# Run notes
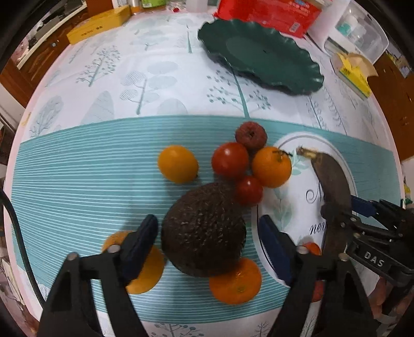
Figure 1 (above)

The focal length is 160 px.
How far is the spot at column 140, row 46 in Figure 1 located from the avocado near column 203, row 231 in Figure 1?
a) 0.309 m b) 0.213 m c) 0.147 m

a

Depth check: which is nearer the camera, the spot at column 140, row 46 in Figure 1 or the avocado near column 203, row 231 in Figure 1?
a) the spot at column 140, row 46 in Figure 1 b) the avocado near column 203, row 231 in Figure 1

b

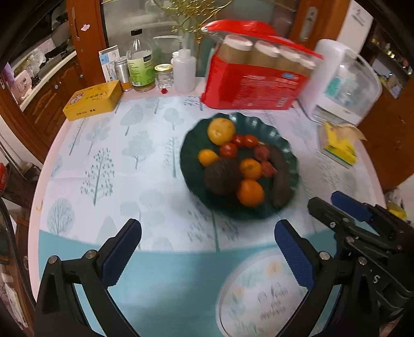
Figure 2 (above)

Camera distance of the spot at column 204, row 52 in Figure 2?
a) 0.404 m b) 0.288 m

a

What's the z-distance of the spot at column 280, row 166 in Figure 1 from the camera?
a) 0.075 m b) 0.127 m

b

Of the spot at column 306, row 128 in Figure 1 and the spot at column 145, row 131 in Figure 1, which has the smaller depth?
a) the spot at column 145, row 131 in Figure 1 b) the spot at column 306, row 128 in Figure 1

a

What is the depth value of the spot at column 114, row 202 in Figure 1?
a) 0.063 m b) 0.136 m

b

